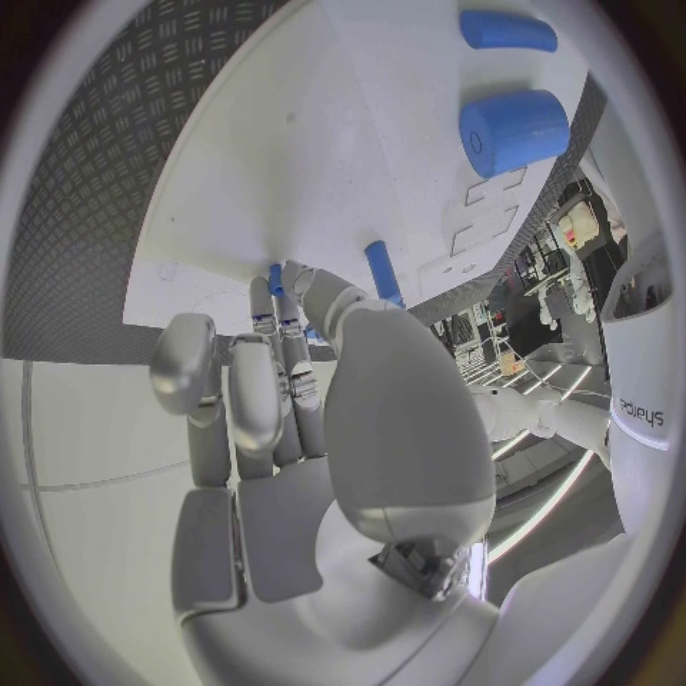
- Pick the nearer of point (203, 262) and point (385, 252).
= point (203, 262)
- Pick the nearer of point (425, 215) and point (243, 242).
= point (243, 242)
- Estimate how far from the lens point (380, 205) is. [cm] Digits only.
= 11.4
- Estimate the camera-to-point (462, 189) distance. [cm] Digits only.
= 10.7
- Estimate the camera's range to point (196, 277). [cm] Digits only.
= 12.0
